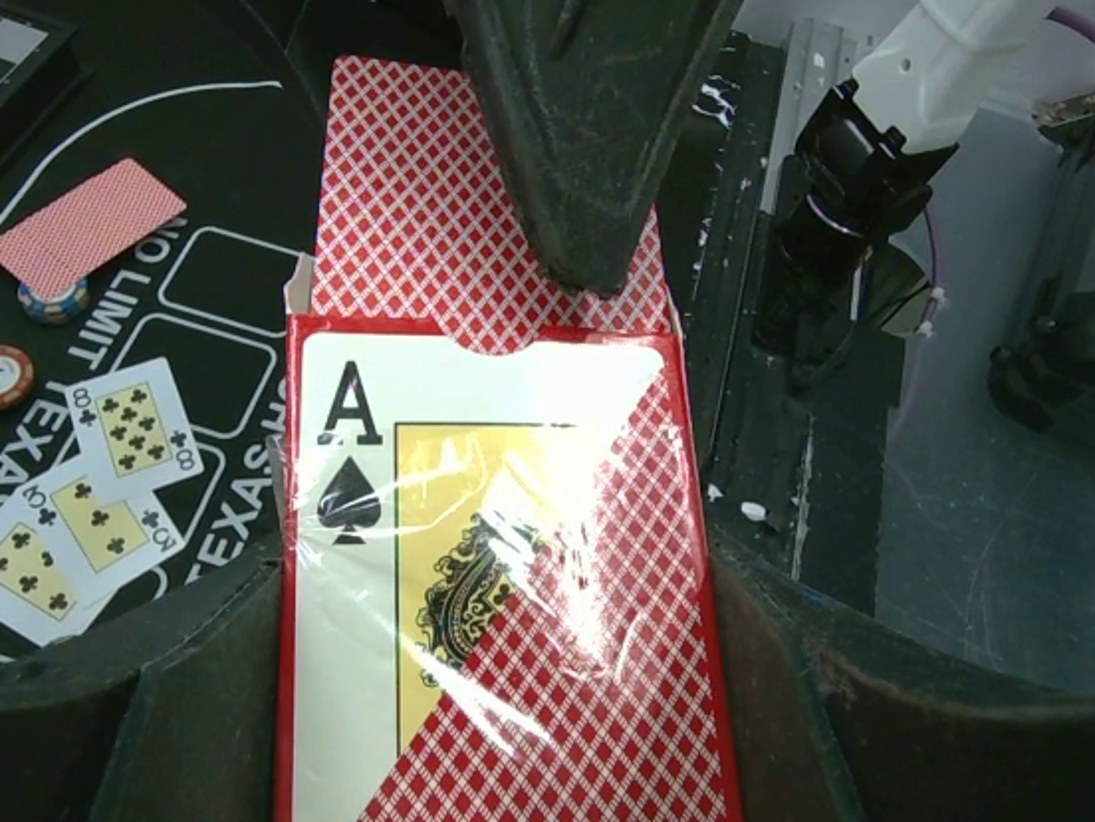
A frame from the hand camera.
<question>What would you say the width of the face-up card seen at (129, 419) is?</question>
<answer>6.3 cm</answer>
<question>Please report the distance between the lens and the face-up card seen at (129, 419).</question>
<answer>47.9 cm</answer>
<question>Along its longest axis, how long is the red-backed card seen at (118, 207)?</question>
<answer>11.3 cm</answer>
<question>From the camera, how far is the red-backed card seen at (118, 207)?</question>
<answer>52.7 cm</answer>
